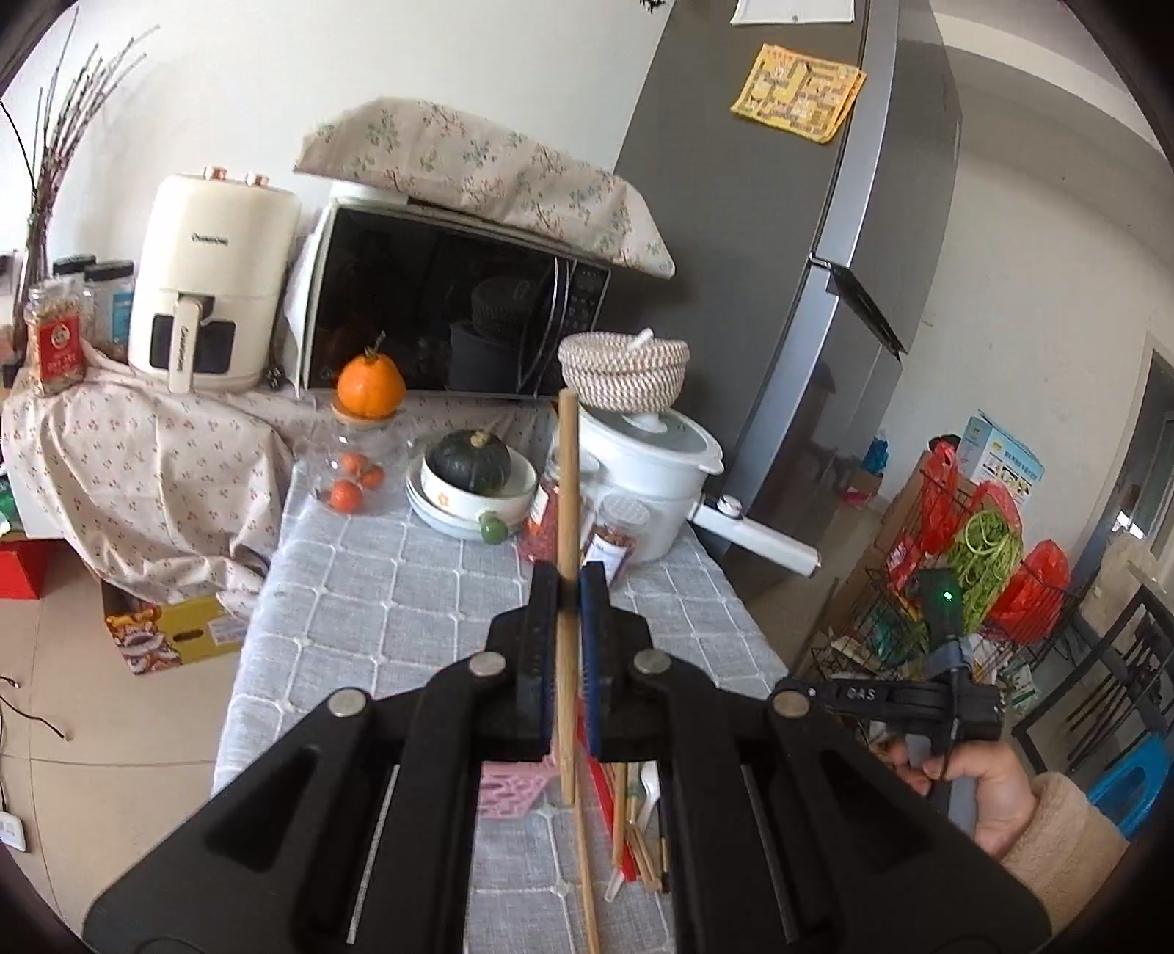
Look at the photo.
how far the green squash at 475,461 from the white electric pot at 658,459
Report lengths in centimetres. 22.3 centimeters
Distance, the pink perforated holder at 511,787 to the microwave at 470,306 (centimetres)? 57.6 centimeters
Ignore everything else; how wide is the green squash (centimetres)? 10.3 centimeters
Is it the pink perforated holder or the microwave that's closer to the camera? the pink perforated holder
